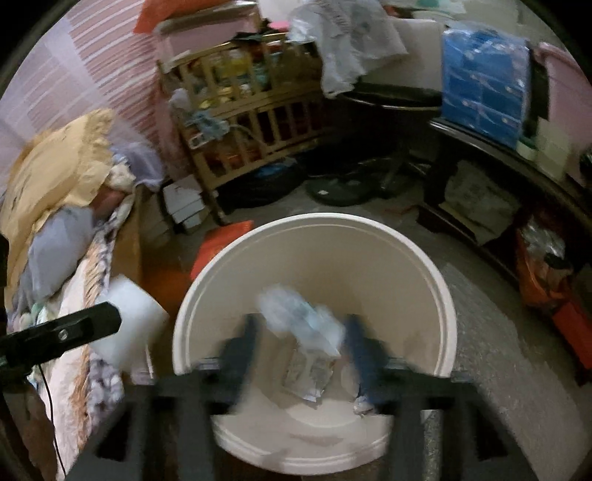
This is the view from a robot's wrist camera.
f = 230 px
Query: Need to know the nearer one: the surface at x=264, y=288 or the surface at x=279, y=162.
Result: The surface at x=264, y=288 is nearer.
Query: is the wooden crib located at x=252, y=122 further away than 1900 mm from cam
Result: no
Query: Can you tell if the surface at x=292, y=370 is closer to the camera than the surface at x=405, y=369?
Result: no
